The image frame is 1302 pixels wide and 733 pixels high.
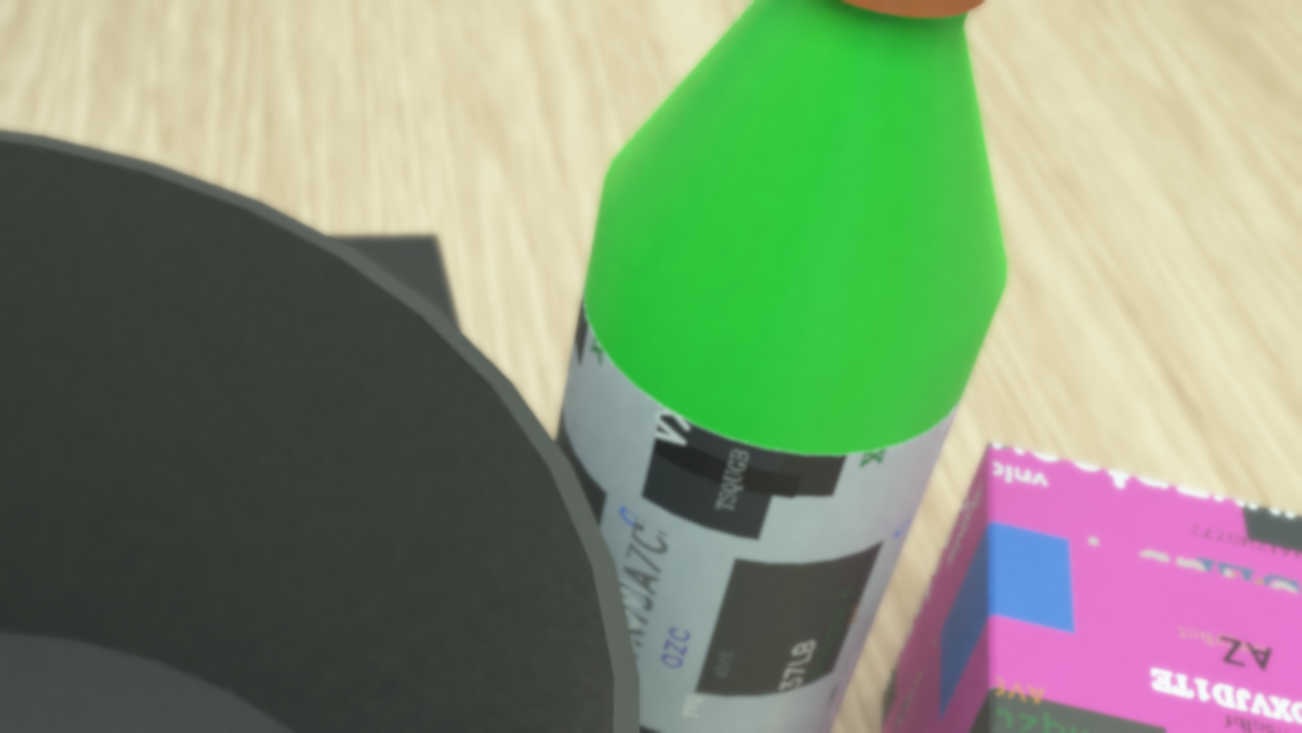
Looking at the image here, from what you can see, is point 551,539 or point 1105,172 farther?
point 1105,172

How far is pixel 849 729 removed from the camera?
333 millimetres

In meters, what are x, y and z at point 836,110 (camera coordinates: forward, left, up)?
(0.210, -0.024, 0.033)

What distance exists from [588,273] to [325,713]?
4.08 inches

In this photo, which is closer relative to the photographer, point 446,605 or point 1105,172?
point 446,605

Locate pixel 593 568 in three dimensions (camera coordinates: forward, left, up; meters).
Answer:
(0.198, 0.007, -0.025)

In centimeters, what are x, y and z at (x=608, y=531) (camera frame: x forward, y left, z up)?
(25.2, 0.7, -2.6)

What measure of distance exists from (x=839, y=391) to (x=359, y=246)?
0.754 feet

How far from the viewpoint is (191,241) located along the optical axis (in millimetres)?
247

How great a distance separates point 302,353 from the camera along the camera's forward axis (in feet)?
0.82

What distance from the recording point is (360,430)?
25.0 cm

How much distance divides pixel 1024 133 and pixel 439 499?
0.34 m

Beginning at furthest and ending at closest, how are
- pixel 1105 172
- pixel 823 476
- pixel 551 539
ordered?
pixel 1105 172
pixel 823 476
pixel 551 539

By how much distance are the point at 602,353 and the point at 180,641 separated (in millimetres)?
117

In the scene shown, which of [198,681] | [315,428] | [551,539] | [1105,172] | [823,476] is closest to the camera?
[551,539]

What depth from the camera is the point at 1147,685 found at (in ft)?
0.84

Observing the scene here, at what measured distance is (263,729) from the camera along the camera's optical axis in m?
0.30

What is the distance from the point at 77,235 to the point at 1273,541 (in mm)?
208

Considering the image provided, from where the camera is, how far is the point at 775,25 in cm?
21.3

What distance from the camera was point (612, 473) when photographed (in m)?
0.25

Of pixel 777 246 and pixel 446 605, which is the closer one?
pixel 777 246

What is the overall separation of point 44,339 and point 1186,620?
19.3cm

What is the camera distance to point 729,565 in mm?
244
